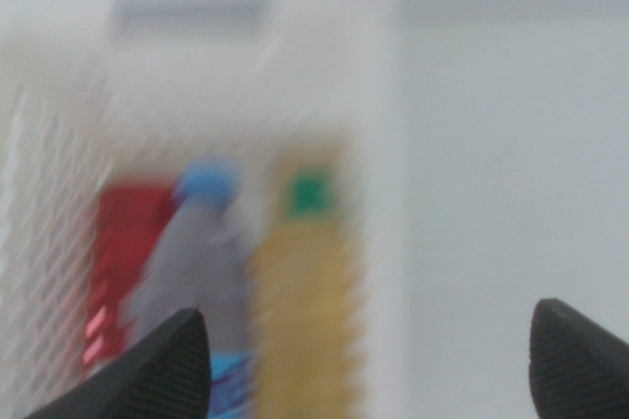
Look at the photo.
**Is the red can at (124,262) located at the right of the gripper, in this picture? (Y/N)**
N

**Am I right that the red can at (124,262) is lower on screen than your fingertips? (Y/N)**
N.

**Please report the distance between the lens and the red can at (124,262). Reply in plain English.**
32.0cm or so.

